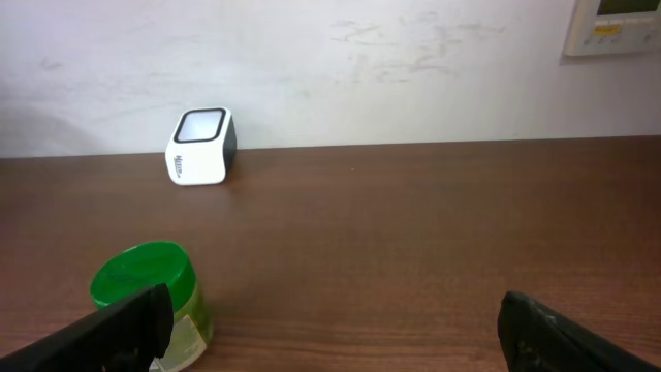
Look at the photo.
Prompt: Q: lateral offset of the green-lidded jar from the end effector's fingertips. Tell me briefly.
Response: Just about 12.9 centimetres to the left.

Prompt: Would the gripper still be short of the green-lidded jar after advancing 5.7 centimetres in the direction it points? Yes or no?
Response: yes

